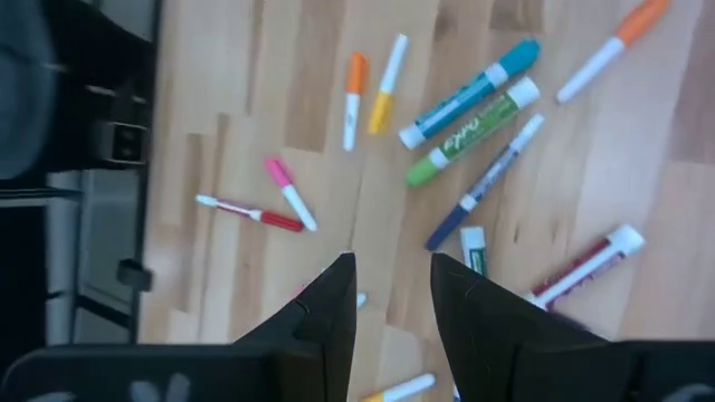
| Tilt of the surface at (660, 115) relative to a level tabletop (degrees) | 0 |
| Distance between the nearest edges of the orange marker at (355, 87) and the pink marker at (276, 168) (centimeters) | 6 |
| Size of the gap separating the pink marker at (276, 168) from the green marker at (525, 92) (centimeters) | 10 |
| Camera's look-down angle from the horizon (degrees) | 68 |
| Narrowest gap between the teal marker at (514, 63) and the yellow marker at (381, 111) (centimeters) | 2 |
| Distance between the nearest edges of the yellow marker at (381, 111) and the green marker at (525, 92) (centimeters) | 4 |
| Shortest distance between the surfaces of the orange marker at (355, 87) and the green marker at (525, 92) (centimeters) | 6 |
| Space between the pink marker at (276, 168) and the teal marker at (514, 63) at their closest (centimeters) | 11 |
